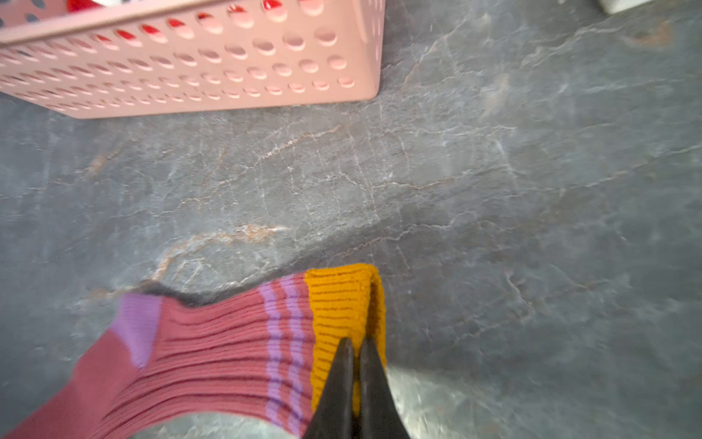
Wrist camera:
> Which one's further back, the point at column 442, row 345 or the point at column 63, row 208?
the point at column 63, row 208
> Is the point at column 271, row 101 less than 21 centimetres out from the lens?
yes
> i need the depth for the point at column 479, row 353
~12.3 centimetres
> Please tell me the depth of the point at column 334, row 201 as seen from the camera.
~15.2 centimetres
